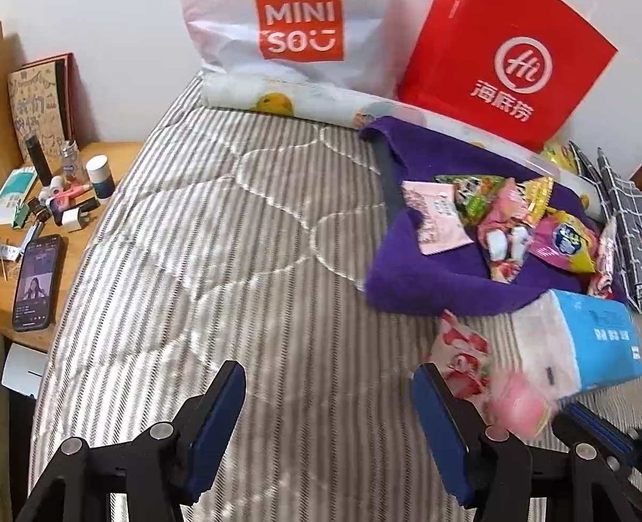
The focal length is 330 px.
estimated depth of the point at column 315, row 431: 6.9 inches.
distance the point at column 468, row 286 to the point at column 527, row 118: 13.0 inches.
range to the point at column 412, row 441: 7.1 inches.
the point at column 315, row 431 → the point at column 334, row 115 length: 12.2 inches.
Euclidean distance the point at column 412, row 441 to the point at column 345, row 231: 6.7 inches.
